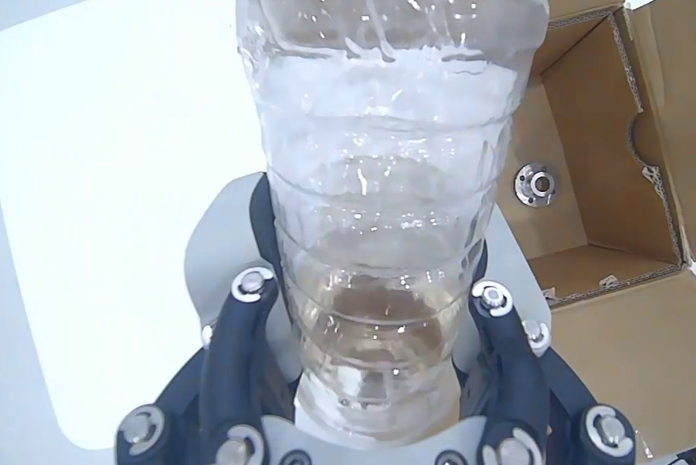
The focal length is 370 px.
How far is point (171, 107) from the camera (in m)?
0.48
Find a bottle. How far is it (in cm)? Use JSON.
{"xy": [392, 24], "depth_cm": 6.7}
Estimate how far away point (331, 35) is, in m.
0.07
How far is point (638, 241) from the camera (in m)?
0.38
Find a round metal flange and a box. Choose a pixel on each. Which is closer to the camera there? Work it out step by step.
Round metal flange: pixel (536, 186), depth ≈ 47.2 cm
Box: pixel (667, 114), depth ≈ 30.2 cm
Compare the depths: 30.2 < 47.2
Closer: box
